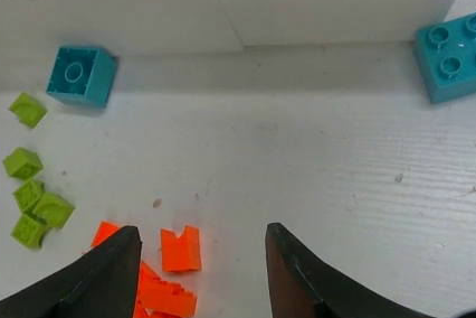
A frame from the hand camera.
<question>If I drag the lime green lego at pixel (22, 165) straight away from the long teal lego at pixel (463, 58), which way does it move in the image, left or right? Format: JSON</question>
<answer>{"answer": "left"}</answer>
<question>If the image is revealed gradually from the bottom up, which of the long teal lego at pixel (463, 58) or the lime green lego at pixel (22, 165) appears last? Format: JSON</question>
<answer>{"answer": "the long teal lego"}</answer>
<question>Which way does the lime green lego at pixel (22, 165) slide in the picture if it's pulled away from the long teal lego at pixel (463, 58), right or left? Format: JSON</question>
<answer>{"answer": "left"}</answer>
